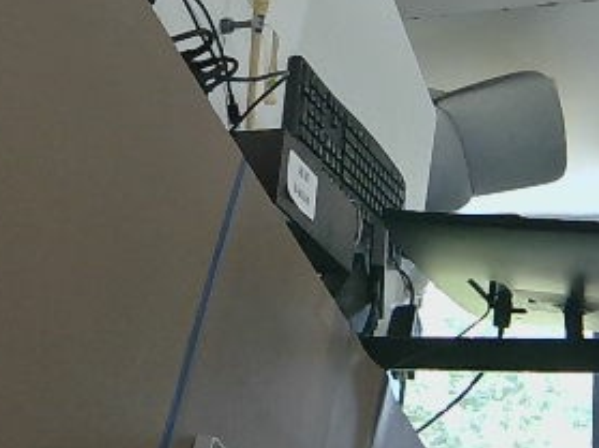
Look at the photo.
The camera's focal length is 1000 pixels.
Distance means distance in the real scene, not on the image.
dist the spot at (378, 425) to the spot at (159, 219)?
508 millimeters
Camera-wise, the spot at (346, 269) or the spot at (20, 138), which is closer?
the spot at (20, 138)
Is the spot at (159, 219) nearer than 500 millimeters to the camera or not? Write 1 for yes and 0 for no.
0
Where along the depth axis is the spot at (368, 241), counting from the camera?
1334 millimeters
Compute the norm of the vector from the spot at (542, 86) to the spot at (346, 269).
1275 millimeters
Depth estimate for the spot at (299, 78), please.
1165 millimeters
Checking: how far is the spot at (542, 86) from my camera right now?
2255 millimeters
